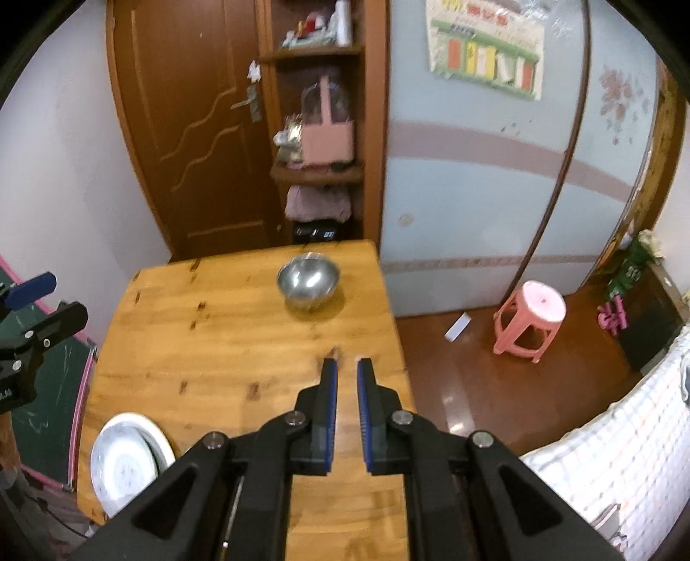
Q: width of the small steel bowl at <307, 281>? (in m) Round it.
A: Maybe 0.11 m.
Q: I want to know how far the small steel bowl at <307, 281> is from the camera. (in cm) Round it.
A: About 48 cm from the camera.
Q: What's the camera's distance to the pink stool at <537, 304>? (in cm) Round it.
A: Roughly 93 cm from the viewpoint.
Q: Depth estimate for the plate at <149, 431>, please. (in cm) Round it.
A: Depth: 30 cm.
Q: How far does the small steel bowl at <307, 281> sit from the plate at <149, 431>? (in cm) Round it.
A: The distance is about 40 cm.
